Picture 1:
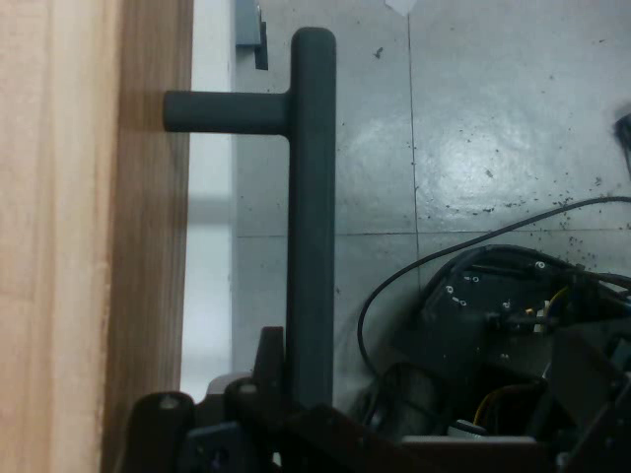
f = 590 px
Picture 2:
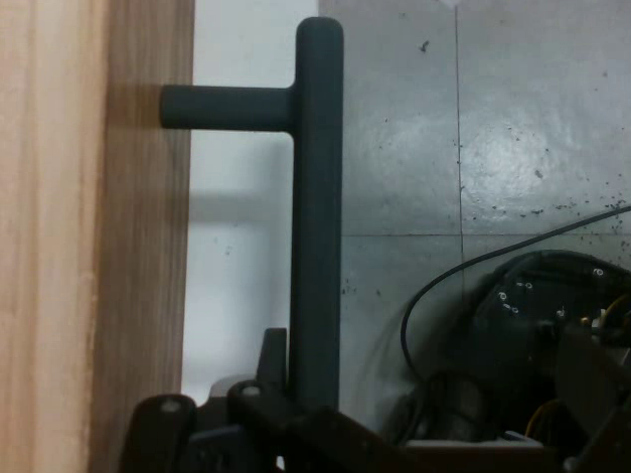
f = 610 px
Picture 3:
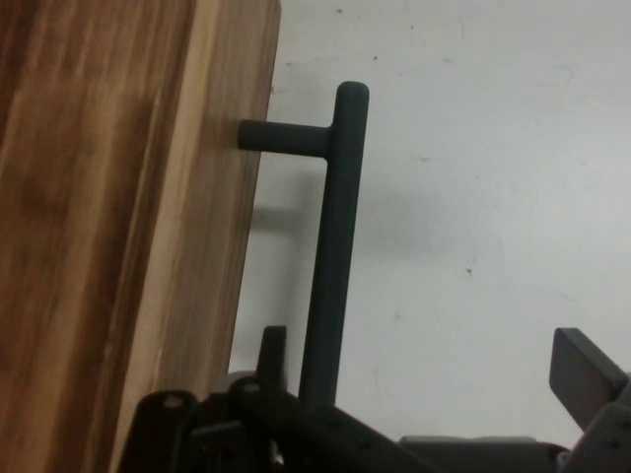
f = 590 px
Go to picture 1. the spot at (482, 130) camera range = 905 mm
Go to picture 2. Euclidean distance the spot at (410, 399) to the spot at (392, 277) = 176 mm
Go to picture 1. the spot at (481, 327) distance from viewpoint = 699 mm
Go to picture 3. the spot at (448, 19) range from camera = 353 mm
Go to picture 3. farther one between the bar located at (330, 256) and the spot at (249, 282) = the spot at (249, 282)
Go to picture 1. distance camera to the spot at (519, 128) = 909 mm
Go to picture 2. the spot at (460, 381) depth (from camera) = 690 mm
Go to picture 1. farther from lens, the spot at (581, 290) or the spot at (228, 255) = the spot at (581, 290)
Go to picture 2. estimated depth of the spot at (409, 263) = 858 mm
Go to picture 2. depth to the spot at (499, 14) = 905 mm
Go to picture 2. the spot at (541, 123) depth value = 887 mm
